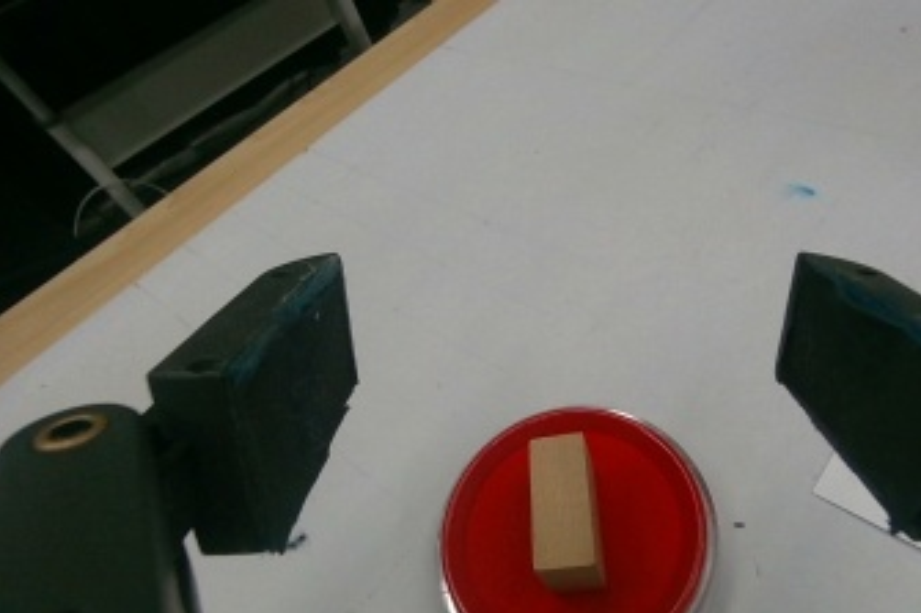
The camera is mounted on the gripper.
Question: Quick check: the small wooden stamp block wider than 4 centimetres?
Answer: nope

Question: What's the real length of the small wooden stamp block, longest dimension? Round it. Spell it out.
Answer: four centimetres

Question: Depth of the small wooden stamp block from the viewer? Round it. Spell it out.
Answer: fifteen centimetres

